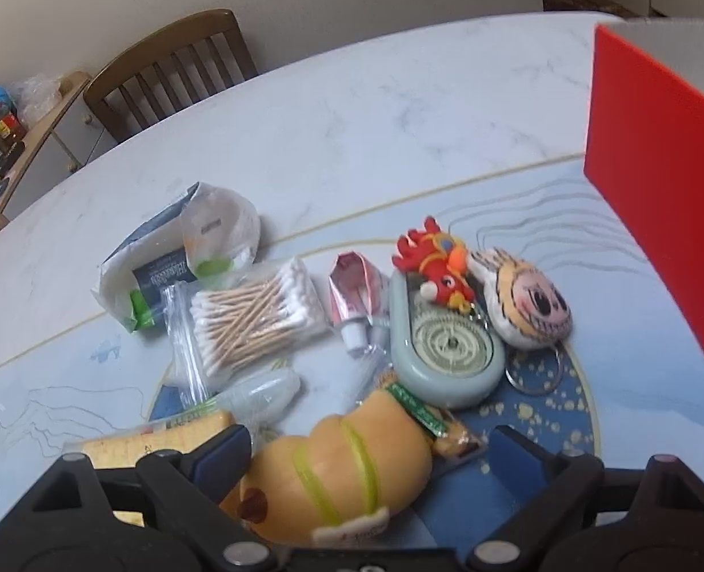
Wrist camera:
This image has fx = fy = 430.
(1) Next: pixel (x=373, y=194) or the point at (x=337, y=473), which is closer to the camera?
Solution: The point at (x=337, y=473).
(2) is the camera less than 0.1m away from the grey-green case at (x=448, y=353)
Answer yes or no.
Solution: No.
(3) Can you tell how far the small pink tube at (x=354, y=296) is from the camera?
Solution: 0.212m.
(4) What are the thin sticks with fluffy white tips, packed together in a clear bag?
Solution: Cotton swabs
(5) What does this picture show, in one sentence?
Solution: A gripper is poised over a marble-patterned table scattered with small items, including a bag of cotton swabs, a grey-green case, keychain figures and packets, with a wooden chair behind.
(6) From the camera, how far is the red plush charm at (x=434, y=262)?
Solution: 0.200m.
